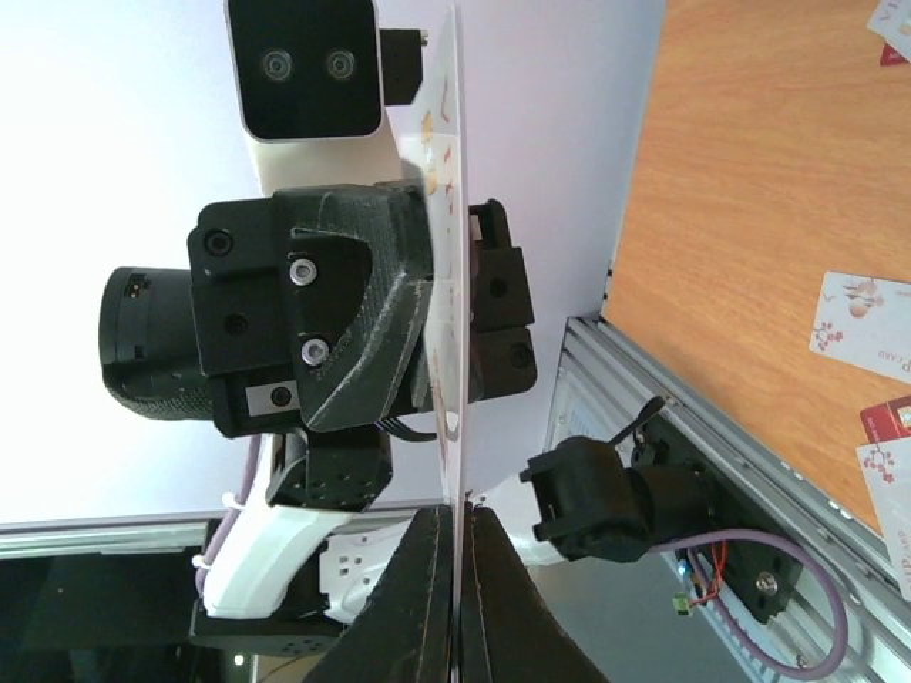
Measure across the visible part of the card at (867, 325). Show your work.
Physical size ~ 5.3 cm
Edge pixels: (859, 366), (878, 279)
Size in the image = sqrt((878 - 859)**2 + (366 - 279)**2) = 89 px
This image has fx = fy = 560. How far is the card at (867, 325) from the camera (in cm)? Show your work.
Distance from the camera = focal length * physical size / size in the image = 560 * 5.3 / 89 = 33.3 cm
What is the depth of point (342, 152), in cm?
17.3
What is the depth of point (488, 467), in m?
0.821
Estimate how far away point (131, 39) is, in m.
0.502
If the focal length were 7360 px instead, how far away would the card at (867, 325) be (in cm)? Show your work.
Distance from the camera = focal length * physical size / size in the image = 7360 * 5.3 / 89 = 438.3 cm
